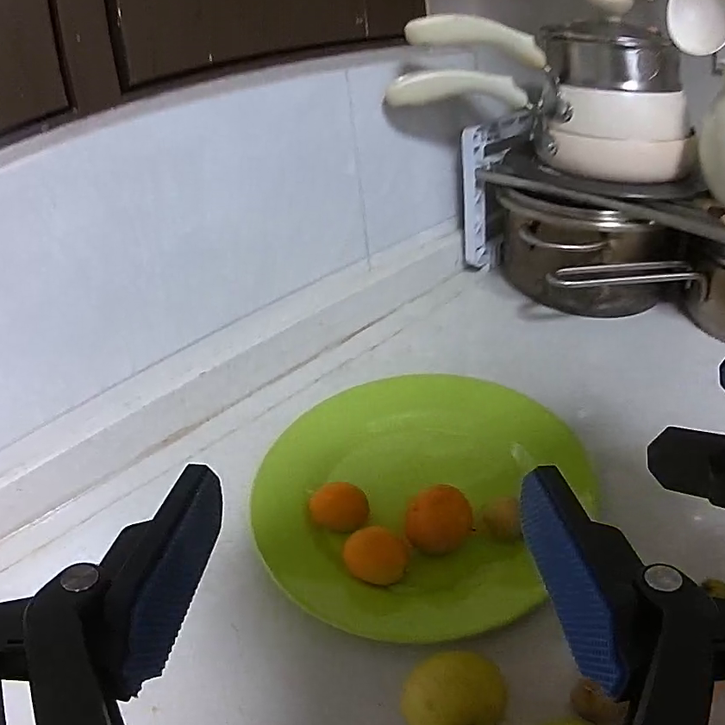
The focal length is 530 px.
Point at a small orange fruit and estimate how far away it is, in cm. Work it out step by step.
Pixel: (436, 515)
Opposite edges: (413, 544), (463, 495)
Size in the image = √((463 - 413)² + (544 - 495)²) = 70 px
Physical size ≈ 4.0 cm
Depth = focal length · physical size / size in the image = 530 · 4.0 / 70 = 30.3 cm
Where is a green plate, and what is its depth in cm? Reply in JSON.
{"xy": [393, 437], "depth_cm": 38.7}
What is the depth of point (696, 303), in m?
0.457
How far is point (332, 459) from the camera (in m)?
0.370
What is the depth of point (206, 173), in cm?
37.3
